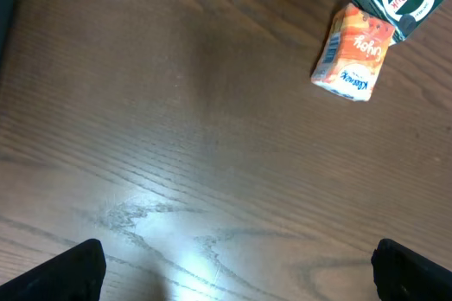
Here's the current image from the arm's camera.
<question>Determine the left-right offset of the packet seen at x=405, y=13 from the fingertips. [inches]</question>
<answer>6.1 in right, more or less.</answer>
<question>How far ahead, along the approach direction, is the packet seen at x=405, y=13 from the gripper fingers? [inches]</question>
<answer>I'd say 8.5 in.</answer>
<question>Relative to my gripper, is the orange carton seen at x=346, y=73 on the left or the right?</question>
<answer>Right.</answer>
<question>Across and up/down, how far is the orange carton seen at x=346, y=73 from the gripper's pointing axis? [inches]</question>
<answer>Move 4.0 in right and 1.1 in up.</answer>
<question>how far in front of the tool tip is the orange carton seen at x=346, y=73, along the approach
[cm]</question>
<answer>Roughly 18.8 cm ahead of the tips.</answer>
